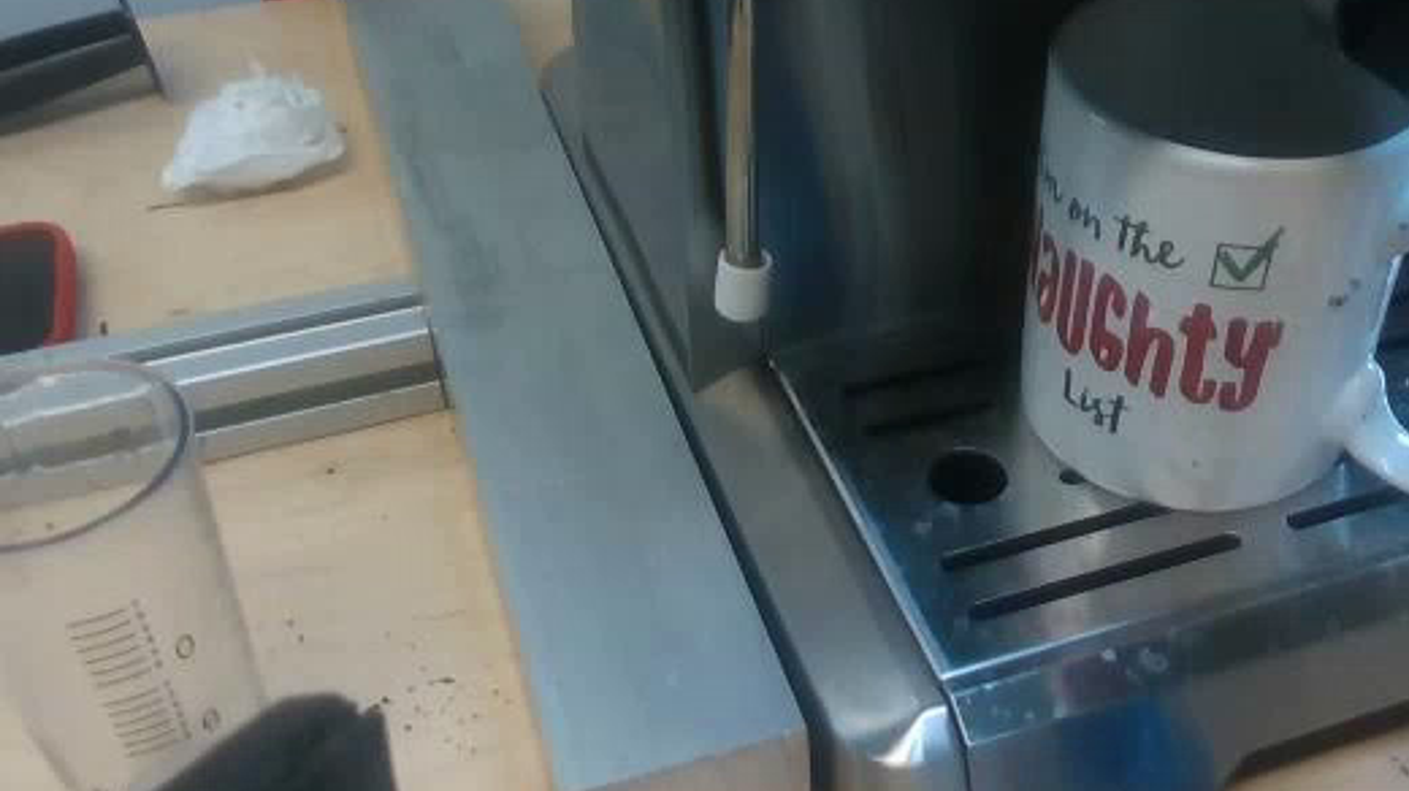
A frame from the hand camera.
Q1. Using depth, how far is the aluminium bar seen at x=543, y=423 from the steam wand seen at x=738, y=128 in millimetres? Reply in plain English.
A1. Looks like 91 mm.

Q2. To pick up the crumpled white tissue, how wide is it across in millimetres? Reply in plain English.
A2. Around 53 mm across.

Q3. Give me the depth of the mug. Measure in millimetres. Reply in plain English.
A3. The camera is 331 mm from the mug.

